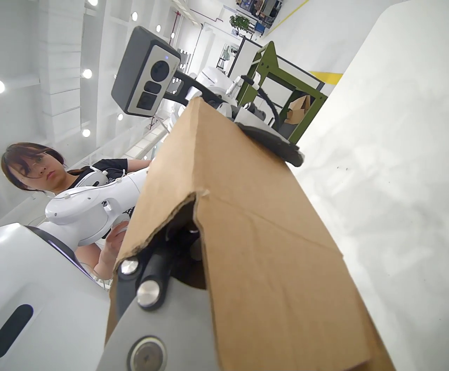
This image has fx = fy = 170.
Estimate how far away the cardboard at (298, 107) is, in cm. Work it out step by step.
Real size ≈ 15.3 cm
Edge pixels: (294, 124), (302, 96)
Apparent size = √((302 − 294)² + (124 − 96)²) = 29 px
Depth = focal length × real size ÷ apparent size = 170 × 15.3 ÷ 29 = 89.7 cm
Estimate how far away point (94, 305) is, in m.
0.26
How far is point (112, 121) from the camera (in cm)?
431.8
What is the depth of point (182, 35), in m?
4.45
